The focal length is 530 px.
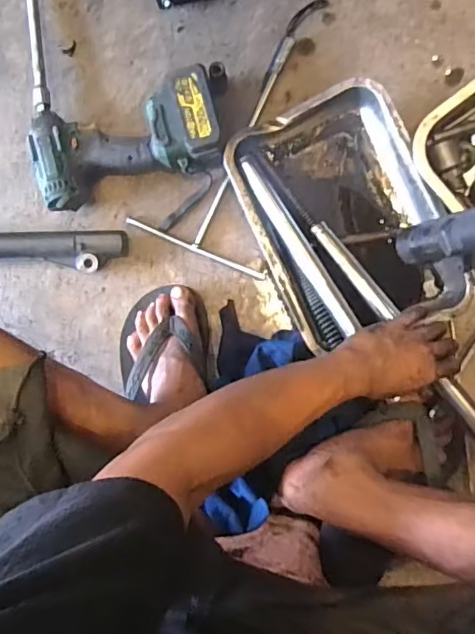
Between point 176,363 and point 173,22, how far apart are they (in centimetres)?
46.9

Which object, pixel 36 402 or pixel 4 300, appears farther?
pixel 4 300

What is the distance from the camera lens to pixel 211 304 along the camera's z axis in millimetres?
703

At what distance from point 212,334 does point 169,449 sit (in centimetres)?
33.4

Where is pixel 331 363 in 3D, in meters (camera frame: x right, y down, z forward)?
(0.085, 0.041, 0.509)

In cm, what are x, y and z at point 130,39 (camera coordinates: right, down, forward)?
(-15.1, -39.0, 70.1)

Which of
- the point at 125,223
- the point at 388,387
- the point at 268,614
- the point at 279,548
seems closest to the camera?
the point at 268,614

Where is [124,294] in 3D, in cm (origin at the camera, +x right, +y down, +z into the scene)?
(-15.6, -3.3, 70.7)

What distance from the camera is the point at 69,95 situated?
2.275 ft

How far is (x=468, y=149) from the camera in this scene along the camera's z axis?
687 millimetres

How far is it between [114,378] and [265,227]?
0.943 ft

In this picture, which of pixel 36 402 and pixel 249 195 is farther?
pixel 249 195

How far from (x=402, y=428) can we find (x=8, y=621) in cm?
51.0

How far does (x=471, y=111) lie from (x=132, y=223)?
18.23 inches

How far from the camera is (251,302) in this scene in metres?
0.704

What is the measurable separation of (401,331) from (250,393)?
0.227 metres

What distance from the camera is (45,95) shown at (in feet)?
2.229

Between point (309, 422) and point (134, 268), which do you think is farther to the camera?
point (134, 268)

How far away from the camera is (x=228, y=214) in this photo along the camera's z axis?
27.65 inches

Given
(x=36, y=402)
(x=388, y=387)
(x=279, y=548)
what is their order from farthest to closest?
(x=279, y=548)
(x=388, y=387)
(x=36, y=402)

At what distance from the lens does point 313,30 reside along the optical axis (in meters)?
0.708

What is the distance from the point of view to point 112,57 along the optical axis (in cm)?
70.1

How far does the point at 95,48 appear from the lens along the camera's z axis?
699mm
